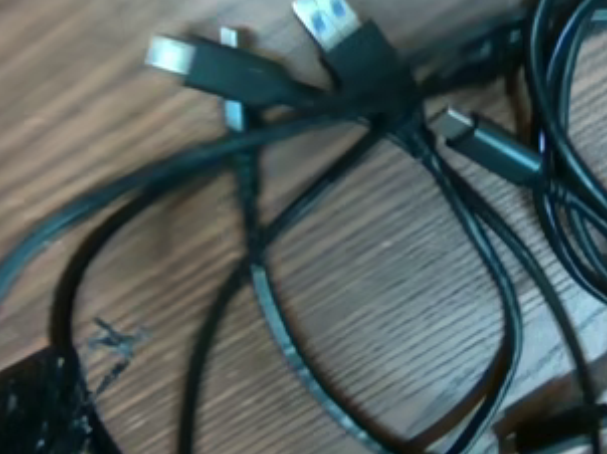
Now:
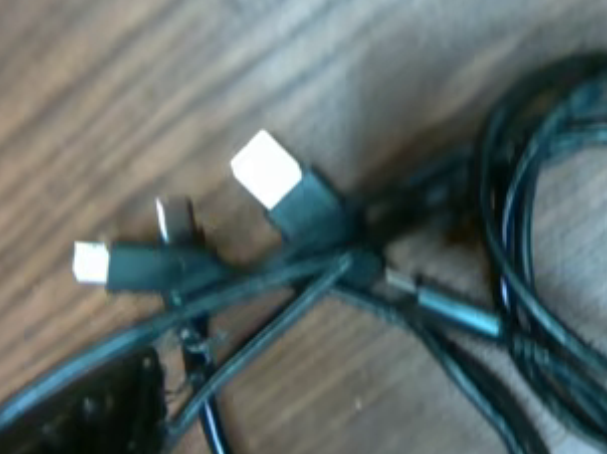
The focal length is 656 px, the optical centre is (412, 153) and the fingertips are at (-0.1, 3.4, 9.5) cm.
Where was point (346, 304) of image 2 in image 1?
[388, 149]
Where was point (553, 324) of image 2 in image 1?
[583, 172]
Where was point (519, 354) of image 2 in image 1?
[553, 193]
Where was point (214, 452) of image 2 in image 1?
[250, 275]
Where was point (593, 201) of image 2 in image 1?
out of view
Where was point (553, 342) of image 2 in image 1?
[582, 187]
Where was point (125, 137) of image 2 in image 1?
out of view
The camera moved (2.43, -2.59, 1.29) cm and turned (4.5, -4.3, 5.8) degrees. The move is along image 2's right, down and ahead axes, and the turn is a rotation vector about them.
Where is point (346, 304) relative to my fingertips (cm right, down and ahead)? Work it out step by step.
In image 1: (388, 149)
Lens distortion: small
With the camera's turn undone = (388, 149) rotated by (-4.5, 4.3, -5.8) degrees = (440, 201)
Shift in y = 201 - 304 = -103 px
Pixels from centre = 201 - 153 = 48 px
Depth = (focal length * move down - pixels from centre * move ahead) / shift = (656 * (-2.59) - 48 * 1.29) / (-103) = (-1699.04 - 61.92) / (-103) = -1760.96 / (-103) = 17.1 cm
Right of the camera = (x - centre x) * depth / focal length = (346 - 412) * 17.1 / 656 = -1.7 cm
Down from the camera = (y - centre y) * depth / focal length = (304 - 153) * 17.1 / 656 = 3.9 cm
Offset = (right, down, depth) - fingertips = (-1.7, 3.9, 17.1) - (-0.1, 3.4, 9.5) = (-1.6, 0.5, 7.6) cm
If I closed now, would that point be between the fingertips? no
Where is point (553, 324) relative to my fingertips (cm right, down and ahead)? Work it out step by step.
In image 1: (583, 172)
Lens distortion: small
With the camera's turn undone = (583, 172) rotated by (-4.5, 4.3, -5.8) degrees = (641, 204)
Shift in y = 204 - 324 = -120 px
Pixels from centre = 204 - 153 = 51 px
Depth = (focal length * move down - pixels from centre * move ahead) / shift = (656 * (-2.59) - 51 * 1.29) / (-120) = (-1699.04 - 65.79) / (-120) = -1764.83 / (-120) = 14.7 cm
Right of the camera = (x - centre x) * depth / focal length = (553 - 412) * 14.7 / 656 = 3.2 cm
Down from the camera = (y - centre y) * depth / focal length = (324 - 153) * 14.7 / 656 = 3.8 cm
Offset = (right, down, depth) - fingertips = (3.2, 3.8, 14.7) - (-0.1, 3.4, 9.5) = (3.3, 0.4, 5.2) cm
If I closed now, would that point be between the fingertips? no
